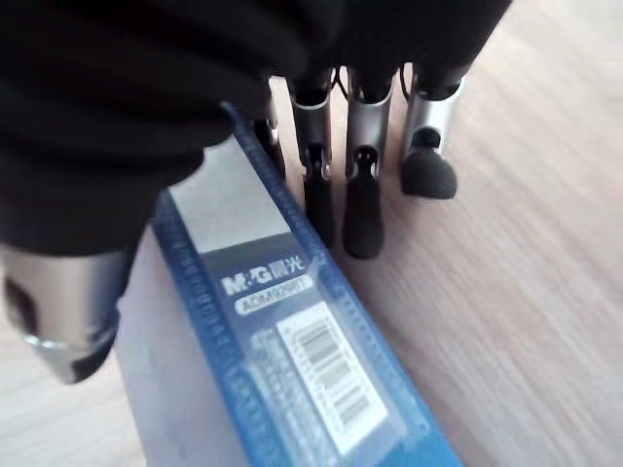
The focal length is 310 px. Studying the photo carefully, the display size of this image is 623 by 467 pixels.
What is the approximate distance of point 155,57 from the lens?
4.6cm

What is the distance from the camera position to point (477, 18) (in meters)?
0.068

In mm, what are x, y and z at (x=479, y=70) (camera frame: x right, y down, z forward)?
(109, -106, 184)

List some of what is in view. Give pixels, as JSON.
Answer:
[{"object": "blue folder", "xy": [291, 360]}]

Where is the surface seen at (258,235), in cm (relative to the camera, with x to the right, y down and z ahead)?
(-1.2, -0.4, 9.5)

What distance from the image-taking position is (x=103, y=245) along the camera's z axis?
0.062 m

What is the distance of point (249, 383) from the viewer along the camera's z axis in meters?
0.075

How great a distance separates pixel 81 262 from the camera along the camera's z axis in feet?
0.204

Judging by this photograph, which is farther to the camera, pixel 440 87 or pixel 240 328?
pixel 440 87

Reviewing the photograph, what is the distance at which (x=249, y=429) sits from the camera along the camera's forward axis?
7.3cm

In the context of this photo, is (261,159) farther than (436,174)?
No

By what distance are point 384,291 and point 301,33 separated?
108 millimetres

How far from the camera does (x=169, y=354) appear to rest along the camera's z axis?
0.320 feet

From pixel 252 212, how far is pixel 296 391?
5.4cm

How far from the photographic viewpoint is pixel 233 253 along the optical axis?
0.294 feet

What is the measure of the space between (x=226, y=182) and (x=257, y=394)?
0.213ft

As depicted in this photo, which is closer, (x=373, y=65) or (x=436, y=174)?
(x=373, y=65)

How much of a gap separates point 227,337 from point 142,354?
69 millimetres
